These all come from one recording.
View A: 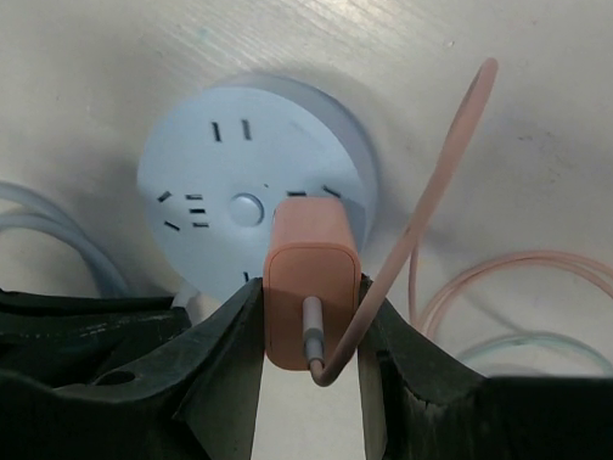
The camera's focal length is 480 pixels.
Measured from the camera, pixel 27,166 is 25cm away.
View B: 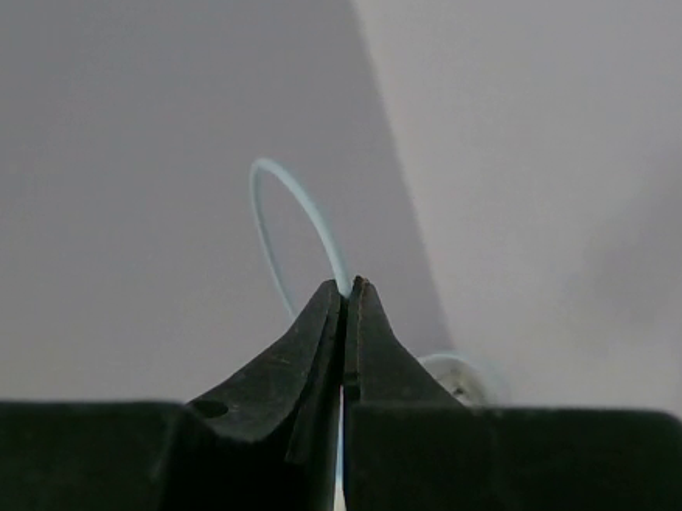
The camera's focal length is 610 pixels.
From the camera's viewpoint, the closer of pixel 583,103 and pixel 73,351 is pixel 583,103.
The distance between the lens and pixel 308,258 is 53cm.
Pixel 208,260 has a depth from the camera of 48cm.
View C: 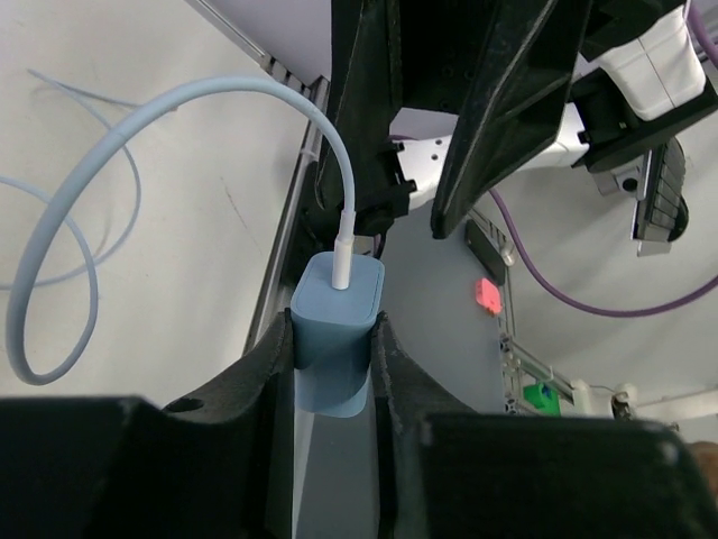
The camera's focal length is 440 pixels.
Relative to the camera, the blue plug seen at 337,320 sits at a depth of 13cm.
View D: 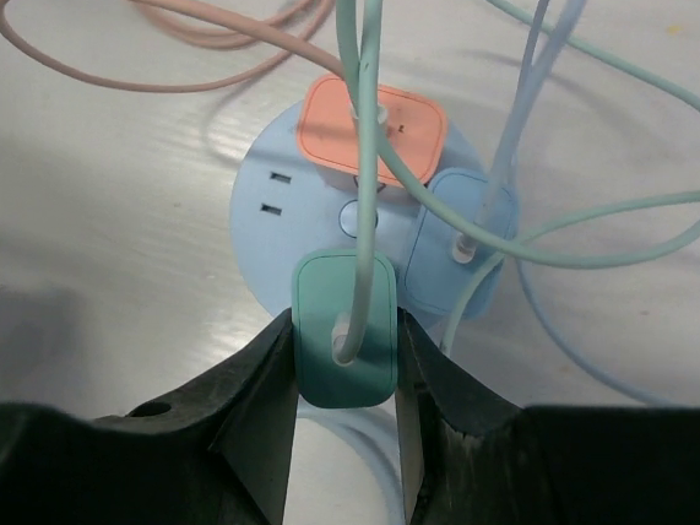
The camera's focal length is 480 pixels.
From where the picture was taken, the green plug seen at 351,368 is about 13cm away.
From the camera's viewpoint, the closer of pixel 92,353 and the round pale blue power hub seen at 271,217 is the round pale blue power hub seen at 271,217.
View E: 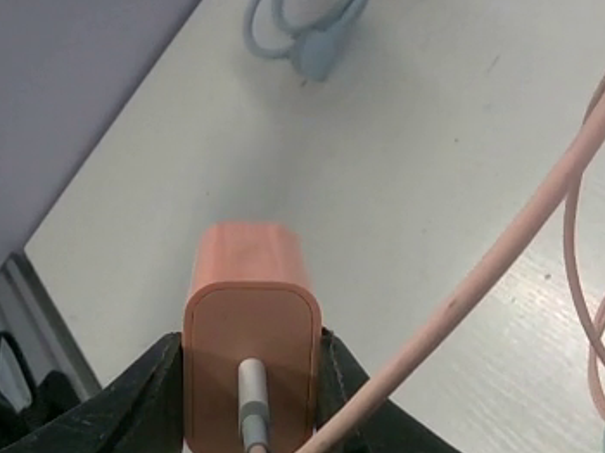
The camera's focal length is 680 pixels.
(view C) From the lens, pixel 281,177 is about 56cm away.
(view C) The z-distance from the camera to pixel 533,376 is 89cm.
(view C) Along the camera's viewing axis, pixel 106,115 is 42cm out.
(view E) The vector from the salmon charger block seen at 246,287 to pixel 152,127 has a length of 59cm.
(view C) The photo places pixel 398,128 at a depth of 78cm.
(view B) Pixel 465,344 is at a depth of 70cm.
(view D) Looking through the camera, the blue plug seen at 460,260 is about 18cm away.
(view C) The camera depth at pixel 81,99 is 40cm.
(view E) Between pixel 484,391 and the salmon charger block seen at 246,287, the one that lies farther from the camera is pixel 484,391.
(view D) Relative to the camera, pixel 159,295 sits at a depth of 22cm.
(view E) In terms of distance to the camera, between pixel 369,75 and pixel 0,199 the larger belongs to pixel 0,199.
